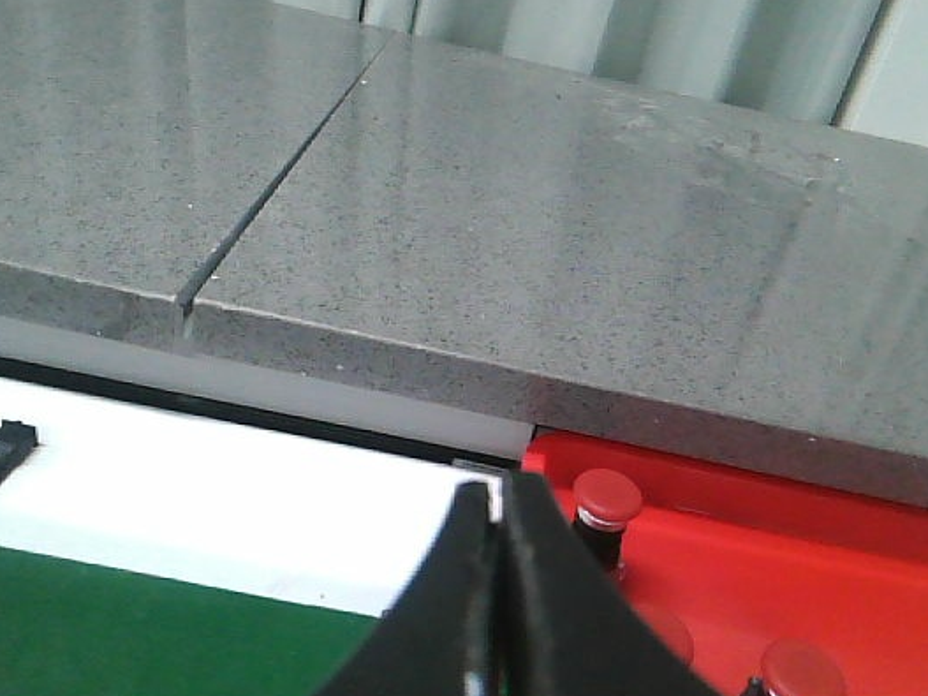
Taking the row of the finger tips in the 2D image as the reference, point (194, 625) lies below it.
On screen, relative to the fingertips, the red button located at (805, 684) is lower.
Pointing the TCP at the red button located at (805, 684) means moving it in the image down.
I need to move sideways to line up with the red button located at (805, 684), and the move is 13.5 centimetres right.
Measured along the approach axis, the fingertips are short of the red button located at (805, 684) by 21.1 centimetres.
